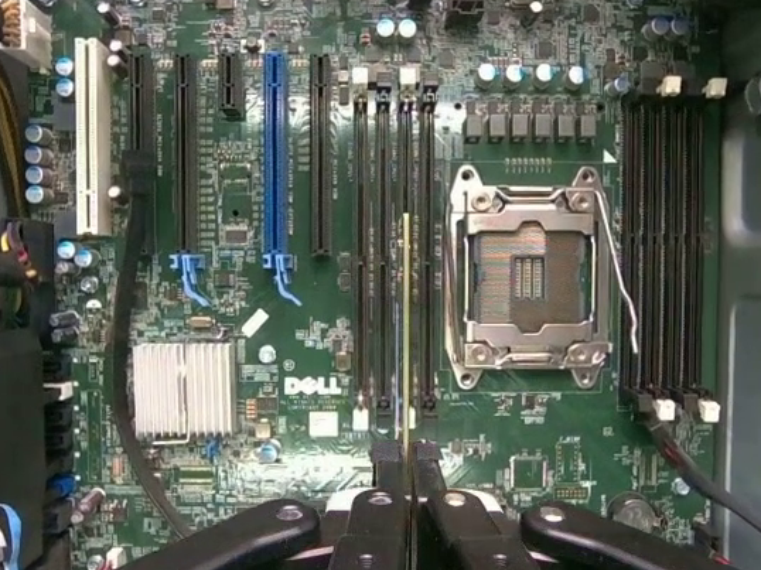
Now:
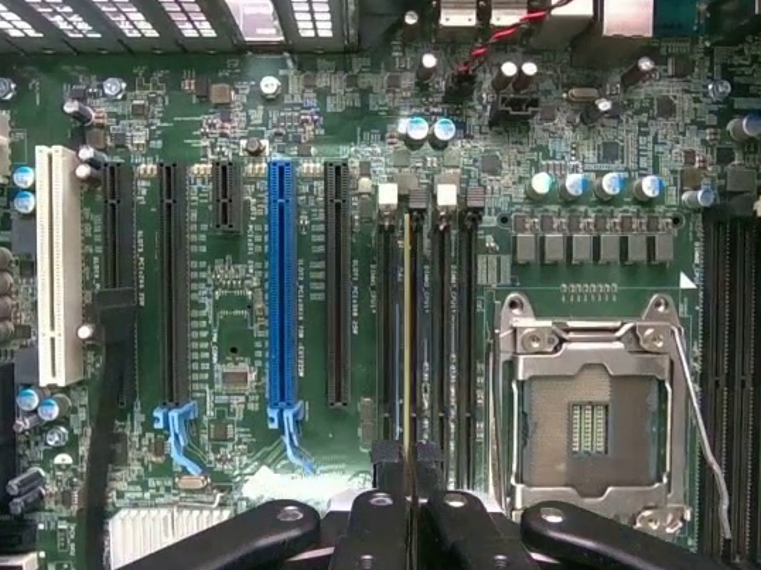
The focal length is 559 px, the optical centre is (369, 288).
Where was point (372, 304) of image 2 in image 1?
[349, 175]
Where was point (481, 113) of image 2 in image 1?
[438, 19]
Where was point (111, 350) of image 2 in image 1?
[135, 200]
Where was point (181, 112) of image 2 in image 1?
[193, 17]
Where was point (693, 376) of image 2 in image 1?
[615, 235]
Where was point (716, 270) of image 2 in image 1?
[633, 146]
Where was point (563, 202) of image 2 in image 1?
[506, 91]
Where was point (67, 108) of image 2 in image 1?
[100, 9]
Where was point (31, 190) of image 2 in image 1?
[71, 76]
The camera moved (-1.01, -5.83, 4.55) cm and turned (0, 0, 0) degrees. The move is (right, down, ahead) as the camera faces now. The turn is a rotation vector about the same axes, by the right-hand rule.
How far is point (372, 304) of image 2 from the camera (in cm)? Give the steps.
Same point in image 1: (349, 175)
Lens distortion: small
Corrected for the turn = (349, 175) rotated by (0, 0, 0) degrees = (349, 175)
Shift in y = 175 - 304 = -129 px
Pixels from centre = 175 - 288 = -113 px
Depth = (focal length * move down - pixels from centre * move ahead) / shift = (559 * (-5.83) - (-113) * 4.55) / (-129) = (-3258.97 - (-514.15)) / (-129) = -2744.82 / (-129) = 21.3 cm
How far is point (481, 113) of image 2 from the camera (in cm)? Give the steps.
Same point in image 1: (438, 19)
Lens distortion: small
Corrected for the turn = (438, 19) rotated by (0, 0, 0) degrees = (438, 19)
Shift in y = 19 - 113 = -94 px
Pixels from centre = 19 - 288 = -269 px
Depth = (focal length * move down - pixels from centre * move ahead) / shift = (559 * (-5.83) - (-269) * 4.55) / (-94) = (-3258.97 - (-1223.95)) / (-94) = -2035.02 / (-94) = 21.6 cm
